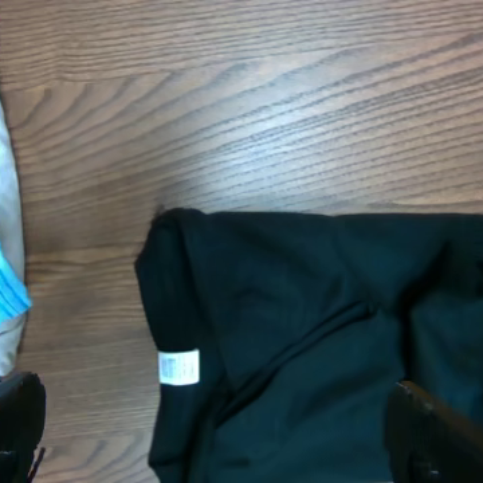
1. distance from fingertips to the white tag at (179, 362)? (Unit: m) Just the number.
0.256
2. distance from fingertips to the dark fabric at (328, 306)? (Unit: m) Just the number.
0.258
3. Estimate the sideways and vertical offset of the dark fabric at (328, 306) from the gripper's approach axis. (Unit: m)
right by 0.086, down by 0.121
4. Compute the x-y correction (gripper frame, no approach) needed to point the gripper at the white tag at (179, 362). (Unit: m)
left by 0.029, down by 0.163
